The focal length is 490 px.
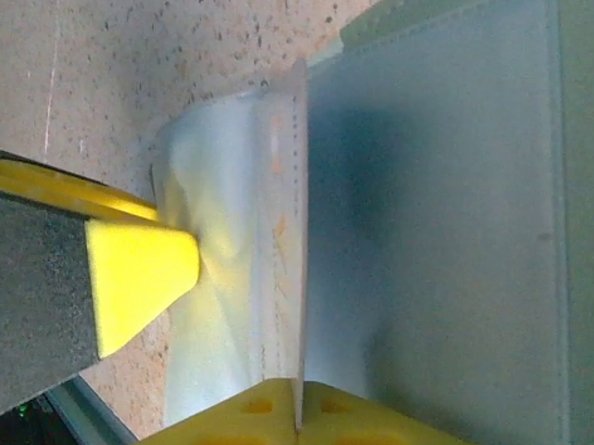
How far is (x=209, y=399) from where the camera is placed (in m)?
0.160

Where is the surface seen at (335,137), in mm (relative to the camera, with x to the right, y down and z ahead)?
(9, -19, 112)

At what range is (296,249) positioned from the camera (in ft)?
0.365

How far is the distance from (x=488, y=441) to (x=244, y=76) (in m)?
0.107

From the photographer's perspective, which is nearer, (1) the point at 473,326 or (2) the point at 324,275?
(1) the point at 473,326

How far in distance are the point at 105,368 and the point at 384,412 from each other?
22.7 centimetres

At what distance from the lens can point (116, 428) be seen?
0.260 metres

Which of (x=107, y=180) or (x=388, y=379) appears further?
(x=107, y=180)

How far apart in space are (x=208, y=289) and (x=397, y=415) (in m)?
0.085

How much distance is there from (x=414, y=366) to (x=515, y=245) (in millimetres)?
34

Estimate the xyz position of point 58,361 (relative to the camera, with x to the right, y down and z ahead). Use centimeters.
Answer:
(-5.6, 3.3, 11.5)

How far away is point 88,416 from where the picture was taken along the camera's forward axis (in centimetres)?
28.8

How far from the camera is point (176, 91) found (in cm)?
17.0

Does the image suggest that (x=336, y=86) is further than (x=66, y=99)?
No

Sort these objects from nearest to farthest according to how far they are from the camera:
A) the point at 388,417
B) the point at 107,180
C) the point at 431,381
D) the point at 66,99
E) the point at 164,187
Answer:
1. the point at 388,417
2. the point at 431,381
3. the point at 164,187
4. the point at 107,180
5. the point at 66,99

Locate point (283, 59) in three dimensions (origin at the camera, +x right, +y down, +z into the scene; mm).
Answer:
(-3, -41, 125)

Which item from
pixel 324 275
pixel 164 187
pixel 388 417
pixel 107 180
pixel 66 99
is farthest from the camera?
pixel 66 99

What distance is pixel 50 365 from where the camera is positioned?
11.4cm

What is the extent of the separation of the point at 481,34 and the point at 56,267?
0.328 ft

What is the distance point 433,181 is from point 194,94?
9.6cm

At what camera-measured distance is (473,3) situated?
3.31 inches

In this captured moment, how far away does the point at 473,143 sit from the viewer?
0.284ft

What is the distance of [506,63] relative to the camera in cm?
8.1
